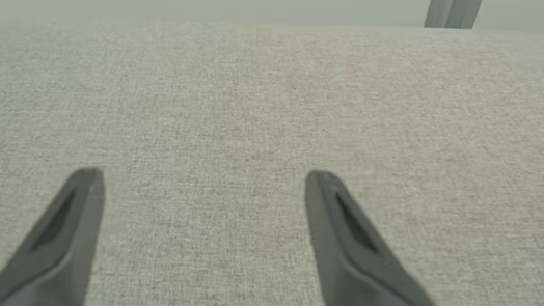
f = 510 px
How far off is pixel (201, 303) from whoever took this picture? 19.5 cm
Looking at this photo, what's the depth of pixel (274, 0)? 73.3 cm
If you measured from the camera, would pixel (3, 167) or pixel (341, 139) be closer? pixel (3, 167)
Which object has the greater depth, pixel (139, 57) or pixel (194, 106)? pixel (139, 57)
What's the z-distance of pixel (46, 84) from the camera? 31.4 cm
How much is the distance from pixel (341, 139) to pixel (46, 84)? 19.0 cm
